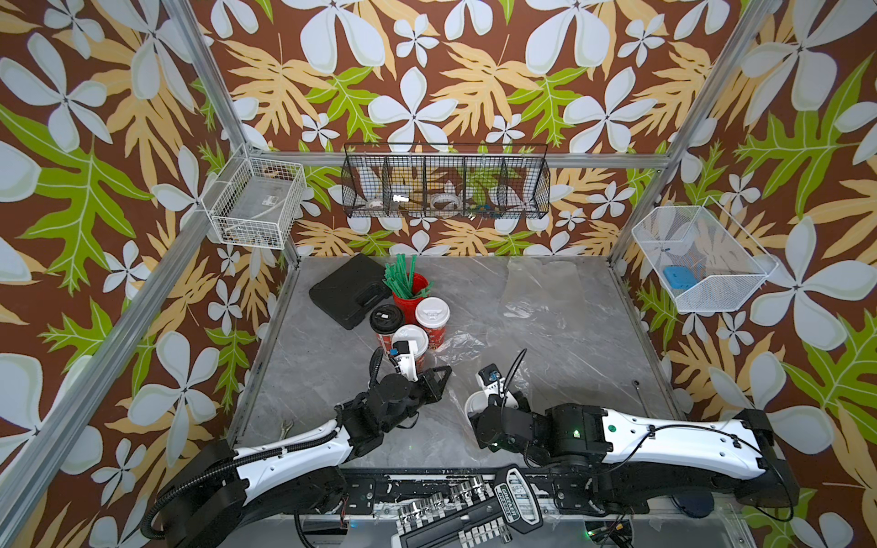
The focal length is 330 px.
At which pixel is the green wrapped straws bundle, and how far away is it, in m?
(397, 277), 0.949 m
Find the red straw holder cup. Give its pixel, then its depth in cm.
(419, 282), 99.3 cm
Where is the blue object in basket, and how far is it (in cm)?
(679, 276), 82.2 cm
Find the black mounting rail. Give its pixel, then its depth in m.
(380, 491), 0.761 m
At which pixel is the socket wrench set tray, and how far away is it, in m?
(514, 498), 0.742 m
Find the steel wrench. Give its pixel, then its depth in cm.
(285, 429), 86.8 cm
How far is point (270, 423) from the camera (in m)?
0.862
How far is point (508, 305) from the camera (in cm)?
104.3
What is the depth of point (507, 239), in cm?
121.4
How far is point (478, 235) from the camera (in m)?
1.190
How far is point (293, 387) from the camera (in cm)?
92.3
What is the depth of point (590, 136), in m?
0.912
